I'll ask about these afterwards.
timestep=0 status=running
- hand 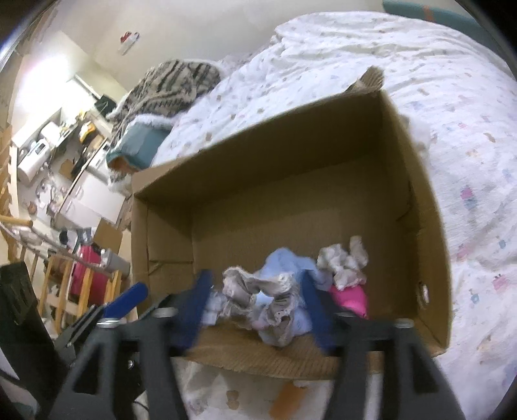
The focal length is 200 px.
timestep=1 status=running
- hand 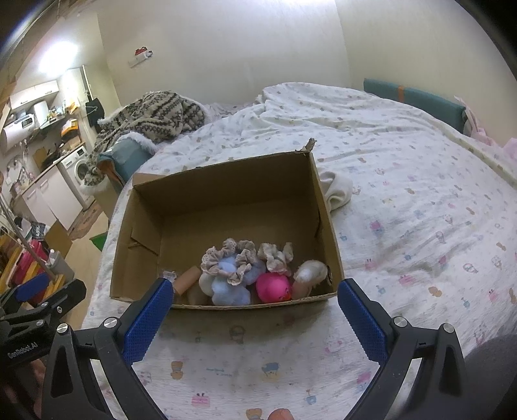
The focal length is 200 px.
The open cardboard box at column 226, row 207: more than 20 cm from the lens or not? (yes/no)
yes

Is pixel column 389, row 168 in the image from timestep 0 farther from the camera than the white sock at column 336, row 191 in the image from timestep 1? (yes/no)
no

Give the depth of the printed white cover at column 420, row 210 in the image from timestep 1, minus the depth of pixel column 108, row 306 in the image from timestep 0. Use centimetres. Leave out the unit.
15.2

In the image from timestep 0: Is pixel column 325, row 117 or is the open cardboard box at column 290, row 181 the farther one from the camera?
open cardboard box at column 290, row 181

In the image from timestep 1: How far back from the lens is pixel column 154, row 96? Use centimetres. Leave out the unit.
82.9

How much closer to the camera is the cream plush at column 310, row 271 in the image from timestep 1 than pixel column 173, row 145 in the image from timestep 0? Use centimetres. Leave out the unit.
27.5

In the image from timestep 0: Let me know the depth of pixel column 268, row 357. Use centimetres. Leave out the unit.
13.6

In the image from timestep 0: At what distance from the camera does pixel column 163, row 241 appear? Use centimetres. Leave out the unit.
24.2

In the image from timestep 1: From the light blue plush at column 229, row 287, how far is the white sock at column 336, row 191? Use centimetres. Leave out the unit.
23.5

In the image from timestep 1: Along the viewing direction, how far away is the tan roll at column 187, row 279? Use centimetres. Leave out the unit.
27.6

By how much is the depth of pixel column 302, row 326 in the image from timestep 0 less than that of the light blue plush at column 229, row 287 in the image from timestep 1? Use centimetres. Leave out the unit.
5.9

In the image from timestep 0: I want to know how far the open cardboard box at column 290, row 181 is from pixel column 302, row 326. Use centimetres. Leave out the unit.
15.8

